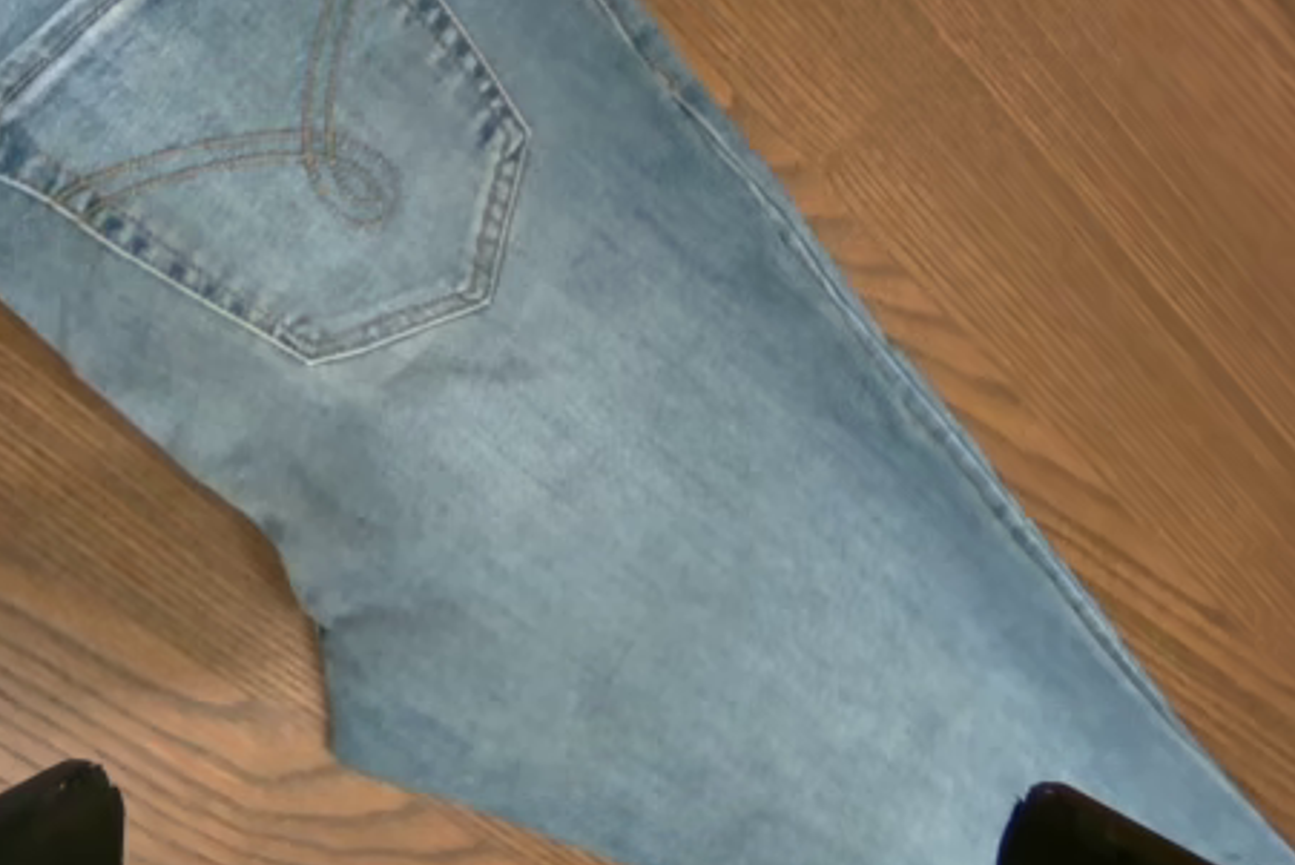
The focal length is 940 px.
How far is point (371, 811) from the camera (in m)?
0.33
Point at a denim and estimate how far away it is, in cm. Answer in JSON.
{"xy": [371, 208], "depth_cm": 31.4}
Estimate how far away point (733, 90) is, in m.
0.36
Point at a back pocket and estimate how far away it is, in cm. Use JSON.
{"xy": [251, 113], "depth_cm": 30.0}
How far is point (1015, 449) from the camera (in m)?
0.41
